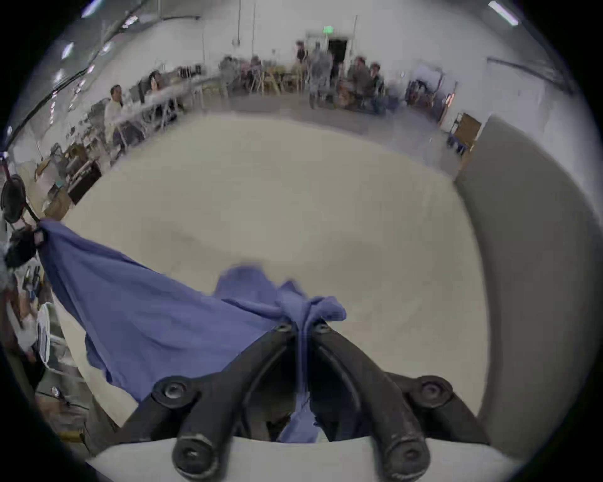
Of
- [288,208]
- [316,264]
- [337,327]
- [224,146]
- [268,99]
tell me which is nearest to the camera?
[337,327]

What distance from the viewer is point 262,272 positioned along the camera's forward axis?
15.33 inches

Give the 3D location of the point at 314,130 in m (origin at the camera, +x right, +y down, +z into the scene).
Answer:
(0.075, -0.620, 0.877)

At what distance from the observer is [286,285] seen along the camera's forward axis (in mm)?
374

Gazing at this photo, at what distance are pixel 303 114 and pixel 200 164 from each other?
2.757 meters

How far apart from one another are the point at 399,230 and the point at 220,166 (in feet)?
2.236

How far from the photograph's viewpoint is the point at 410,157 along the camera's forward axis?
84.2 cm

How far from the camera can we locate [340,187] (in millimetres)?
585

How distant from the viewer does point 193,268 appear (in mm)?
374

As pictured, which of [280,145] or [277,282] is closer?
[277,282]

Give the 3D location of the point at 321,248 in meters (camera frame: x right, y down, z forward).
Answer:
(0.050, 0.018, 0.440)

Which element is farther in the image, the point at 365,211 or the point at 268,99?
the point at 268,99

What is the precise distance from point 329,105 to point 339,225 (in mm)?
3667

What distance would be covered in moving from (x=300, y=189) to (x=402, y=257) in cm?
37.6

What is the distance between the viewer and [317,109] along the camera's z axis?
2.866 m

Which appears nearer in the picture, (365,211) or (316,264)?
(316,264)

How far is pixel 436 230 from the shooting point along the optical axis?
52.5 centimetres

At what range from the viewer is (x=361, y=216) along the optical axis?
51.6 centimetres

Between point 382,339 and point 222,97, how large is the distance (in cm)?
569.1

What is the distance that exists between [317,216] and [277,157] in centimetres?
34.2

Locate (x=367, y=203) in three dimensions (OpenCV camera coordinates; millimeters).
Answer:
(219, -126, 556)

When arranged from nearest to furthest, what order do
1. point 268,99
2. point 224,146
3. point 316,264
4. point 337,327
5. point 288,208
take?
point 337,327
point 316,264
point 288,208
point 224,146
point 268,99

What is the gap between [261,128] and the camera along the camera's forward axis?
2.781 feet
